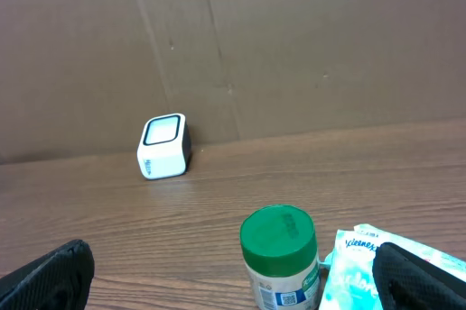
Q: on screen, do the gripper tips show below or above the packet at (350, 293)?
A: above
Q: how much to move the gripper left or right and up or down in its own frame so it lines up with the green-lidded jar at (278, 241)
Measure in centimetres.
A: right: 3.5 cm / down: 9.6 cm
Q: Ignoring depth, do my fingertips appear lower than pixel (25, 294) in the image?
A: no
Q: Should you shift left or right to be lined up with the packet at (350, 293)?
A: right
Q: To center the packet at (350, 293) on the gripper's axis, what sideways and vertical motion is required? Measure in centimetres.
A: right: 9.2 cm / down: 13.1 cm
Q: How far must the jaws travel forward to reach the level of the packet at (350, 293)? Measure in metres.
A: 0.093 m
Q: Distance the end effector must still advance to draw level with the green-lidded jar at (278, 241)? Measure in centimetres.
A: 11.4 cm
